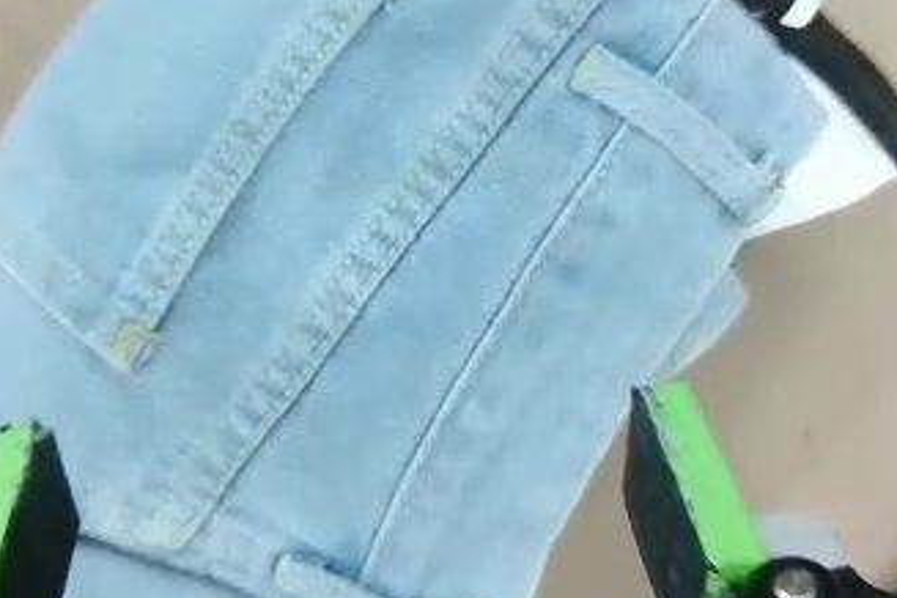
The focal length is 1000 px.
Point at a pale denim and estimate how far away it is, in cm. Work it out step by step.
Location: (393, 207)
Opposite edges: (57, 49), (576, 501)
Size in the image = sqrt((576 - 57)**2 + (501 - 49)**2) = 688 px
True size ~ 17.6 cm
Depth = focal length * true size / size in the image = 1000 * 17.6 / 688 = 25.6 cm
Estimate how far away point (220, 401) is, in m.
0.238
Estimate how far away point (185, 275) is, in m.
0.240
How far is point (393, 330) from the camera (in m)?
0.242
